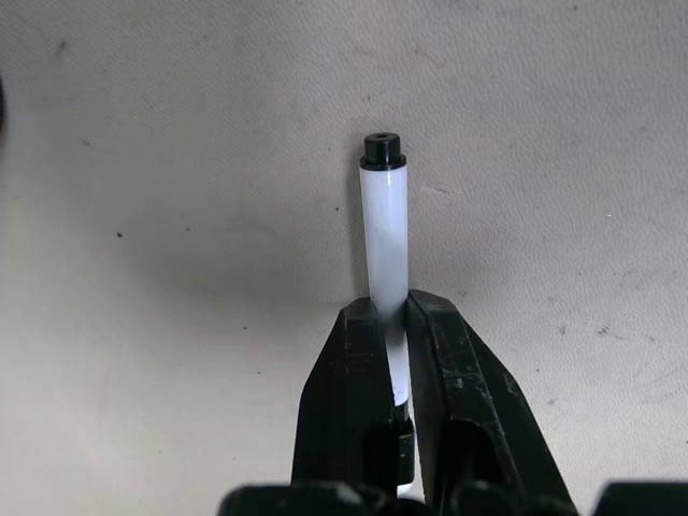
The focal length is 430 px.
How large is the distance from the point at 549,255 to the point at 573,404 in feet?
0.18

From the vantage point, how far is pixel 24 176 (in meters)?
0.11

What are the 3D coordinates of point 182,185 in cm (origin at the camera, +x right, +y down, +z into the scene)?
(-4.1, -1.9, 10.8)

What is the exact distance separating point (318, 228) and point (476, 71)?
0.166ft

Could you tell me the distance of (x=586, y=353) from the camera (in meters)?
0.12

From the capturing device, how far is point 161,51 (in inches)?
3.60

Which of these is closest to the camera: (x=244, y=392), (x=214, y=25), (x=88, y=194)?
(x=214, y=25)

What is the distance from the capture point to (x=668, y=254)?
0.338 feet

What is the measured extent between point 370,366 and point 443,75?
0.06 metres

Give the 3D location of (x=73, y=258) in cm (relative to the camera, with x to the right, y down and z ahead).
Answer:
(-8.0, 0.0, 12.4)

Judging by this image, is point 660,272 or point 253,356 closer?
point 660,272

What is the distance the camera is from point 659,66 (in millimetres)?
83

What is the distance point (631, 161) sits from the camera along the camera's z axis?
9.2 cm

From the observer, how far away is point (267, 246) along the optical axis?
0.11 m

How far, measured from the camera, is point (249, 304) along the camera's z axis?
125mm

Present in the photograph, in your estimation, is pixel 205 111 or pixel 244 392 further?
pixel 244 392

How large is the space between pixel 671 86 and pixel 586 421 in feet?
0.33

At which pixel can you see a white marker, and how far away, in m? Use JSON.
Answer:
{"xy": [385, 227], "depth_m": 0.089}
